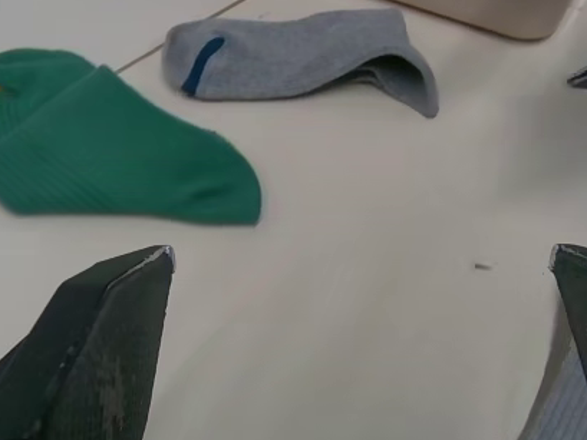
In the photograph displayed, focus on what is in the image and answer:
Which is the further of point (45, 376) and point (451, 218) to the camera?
point (451, 218)

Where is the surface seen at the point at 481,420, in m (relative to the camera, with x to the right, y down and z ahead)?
(0.065, 0.069, 0.193)

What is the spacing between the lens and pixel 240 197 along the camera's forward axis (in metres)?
0.248

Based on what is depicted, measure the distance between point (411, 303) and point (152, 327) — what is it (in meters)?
0.149

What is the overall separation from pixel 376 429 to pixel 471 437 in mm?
32

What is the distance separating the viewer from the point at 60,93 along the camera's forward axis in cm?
28.2

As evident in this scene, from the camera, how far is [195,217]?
24.6cm

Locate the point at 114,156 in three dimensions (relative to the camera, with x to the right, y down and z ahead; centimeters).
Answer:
(-8.0, -2.8, 25.5)

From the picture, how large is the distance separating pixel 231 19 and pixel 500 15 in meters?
0.168

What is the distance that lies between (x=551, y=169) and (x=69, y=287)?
0.829 feet

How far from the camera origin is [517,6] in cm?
33.6

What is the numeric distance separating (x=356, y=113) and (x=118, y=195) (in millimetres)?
130

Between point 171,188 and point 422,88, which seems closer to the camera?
point 171,188

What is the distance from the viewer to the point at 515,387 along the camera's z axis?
0.658ft

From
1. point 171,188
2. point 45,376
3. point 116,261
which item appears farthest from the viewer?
point 171,188

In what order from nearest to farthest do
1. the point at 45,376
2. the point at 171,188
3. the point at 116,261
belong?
the point at 45,376, the point at 116,261, the point at 171,188

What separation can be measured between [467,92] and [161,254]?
26.1 centimetres

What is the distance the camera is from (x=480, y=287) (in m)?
0.228

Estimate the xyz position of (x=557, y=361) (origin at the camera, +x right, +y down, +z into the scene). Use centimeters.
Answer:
(9.7, 5.2, 20.5)

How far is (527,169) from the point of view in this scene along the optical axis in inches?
10.74

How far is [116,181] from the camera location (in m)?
0.250

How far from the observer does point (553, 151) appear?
0.281m

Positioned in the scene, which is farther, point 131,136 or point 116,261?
point 131,136
